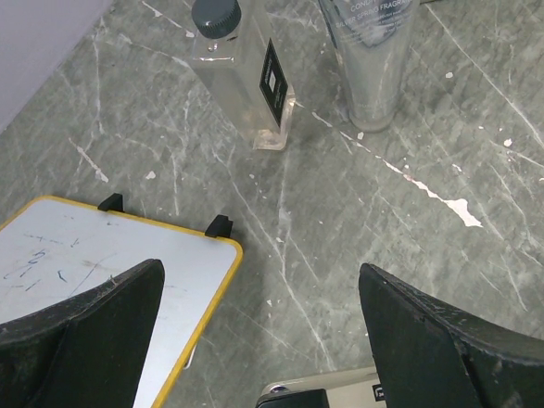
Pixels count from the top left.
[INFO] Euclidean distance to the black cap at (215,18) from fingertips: 0.205m
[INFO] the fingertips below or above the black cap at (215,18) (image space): below
